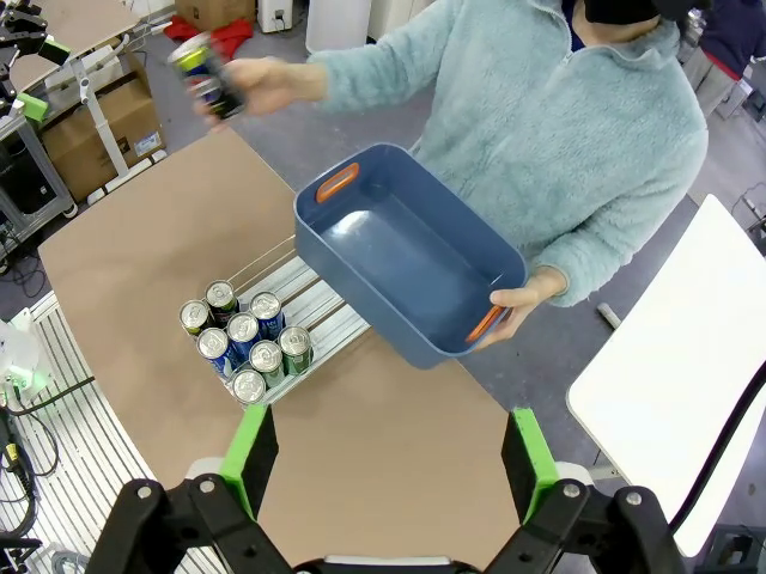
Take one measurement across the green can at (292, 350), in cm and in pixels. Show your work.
True span: about 4.8 cm
Opposite edges: (282, 353), (311, 346)
Apparent span = sqrt((311 - 282)^2 + (353 - 346)^2) = 30 px
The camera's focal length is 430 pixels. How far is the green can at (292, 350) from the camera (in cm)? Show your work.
Distance from the camera = focal length * true span / apparent span = 430 * 4.8 / 30 = 68.8 cm
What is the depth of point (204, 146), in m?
0.989
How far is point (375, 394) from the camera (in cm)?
79.4
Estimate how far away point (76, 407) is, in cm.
79.6
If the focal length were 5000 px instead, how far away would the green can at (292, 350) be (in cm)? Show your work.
Distance from the camera = focal length * true span / apparent span = 5000 * 4.8 / 30 = 800.0 cm
